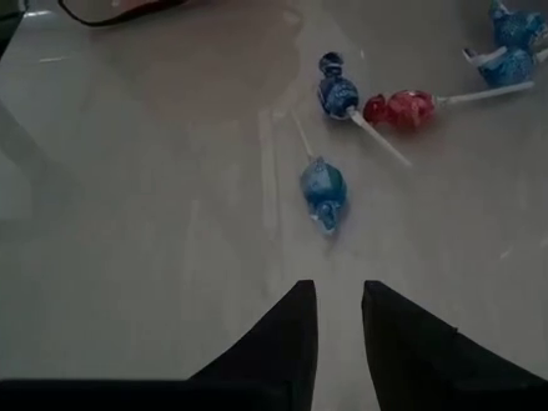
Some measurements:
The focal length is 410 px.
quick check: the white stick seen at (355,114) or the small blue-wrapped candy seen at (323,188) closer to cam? the small blue-wrapped candy
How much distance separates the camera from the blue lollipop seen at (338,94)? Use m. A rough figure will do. 0.21 metres
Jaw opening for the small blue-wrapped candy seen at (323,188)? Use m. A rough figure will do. 0.02 metres
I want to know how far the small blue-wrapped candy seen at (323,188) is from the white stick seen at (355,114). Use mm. 53 millimetres
